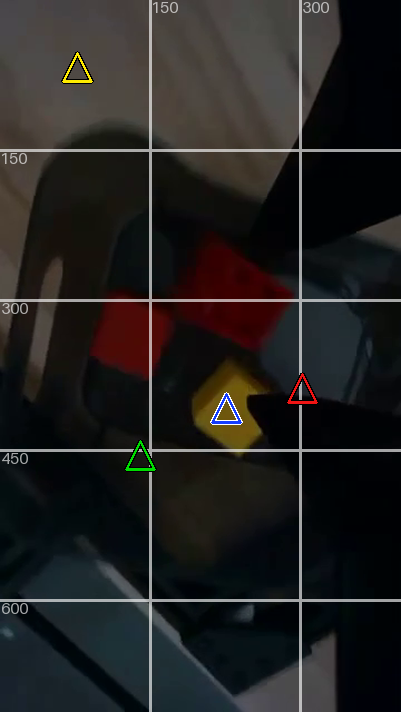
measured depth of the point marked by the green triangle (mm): 207
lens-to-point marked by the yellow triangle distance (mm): 156
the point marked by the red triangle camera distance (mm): 202
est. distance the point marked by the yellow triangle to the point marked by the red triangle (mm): 188
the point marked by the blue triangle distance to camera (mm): 162
